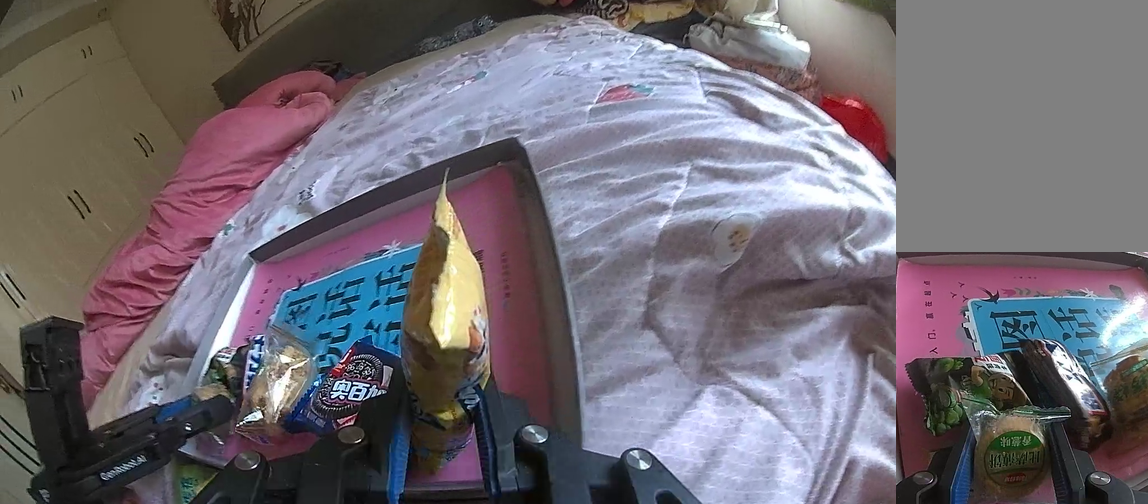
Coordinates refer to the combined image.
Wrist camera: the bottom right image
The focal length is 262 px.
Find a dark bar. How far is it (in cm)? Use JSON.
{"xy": [1063, 393], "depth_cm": 13.0}
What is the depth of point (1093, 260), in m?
0.27
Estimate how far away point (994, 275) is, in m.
0.23
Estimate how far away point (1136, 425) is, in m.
0.13
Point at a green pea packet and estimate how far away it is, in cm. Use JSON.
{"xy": [953, 397], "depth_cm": 11.9}
